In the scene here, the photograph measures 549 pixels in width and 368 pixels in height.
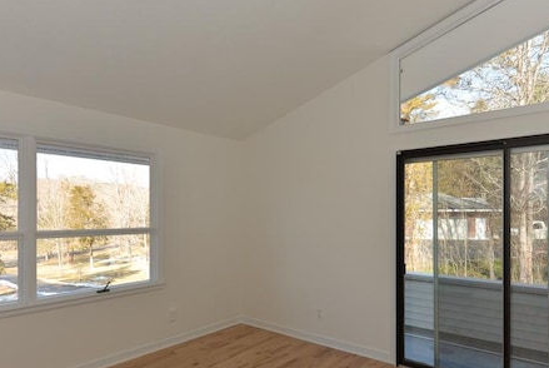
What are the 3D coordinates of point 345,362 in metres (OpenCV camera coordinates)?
(0.71, 1.79, 3.35)

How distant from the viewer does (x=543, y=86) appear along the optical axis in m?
2.84

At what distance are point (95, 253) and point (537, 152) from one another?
13.1 feet

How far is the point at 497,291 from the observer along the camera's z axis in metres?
2.88

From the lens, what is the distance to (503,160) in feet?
9.62

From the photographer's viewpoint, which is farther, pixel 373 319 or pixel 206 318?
pixel 206 318

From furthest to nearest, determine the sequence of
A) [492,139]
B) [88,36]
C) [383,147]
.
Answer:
[383,147] → [492,139] → [88,36]

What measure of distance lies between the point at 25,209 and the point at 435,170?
3.63 m

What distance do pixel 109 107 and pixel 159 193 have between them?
1.00 m

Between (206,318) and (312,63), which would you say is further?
(206,318)

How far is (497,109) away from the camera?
9.94 ft

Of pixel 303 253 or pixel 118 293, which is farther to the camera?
pixel 303 253

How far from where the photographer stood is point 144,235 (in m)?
3.80

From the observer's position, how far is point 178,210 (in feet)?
13.3

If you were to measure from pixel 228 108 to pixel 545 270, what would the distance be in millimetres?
3295

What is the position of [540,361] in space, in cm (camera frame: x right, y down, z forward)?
(210, 140, 263)

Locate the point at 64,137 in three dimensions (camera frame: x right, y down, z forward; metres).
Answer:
(-1.87, -0.40, 3.18)

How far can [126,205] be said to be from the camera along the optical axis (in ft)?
12.0

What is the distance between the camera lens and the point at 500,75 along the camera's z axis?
3.09 metres

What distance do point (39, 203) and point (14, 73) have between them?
104 centimetres

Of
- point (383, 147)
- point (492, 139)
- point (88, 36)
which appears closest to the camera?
point (88, 36)

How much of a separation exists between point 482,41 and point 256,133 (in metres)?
2.64

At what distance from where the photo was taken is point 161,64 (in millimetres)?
3010
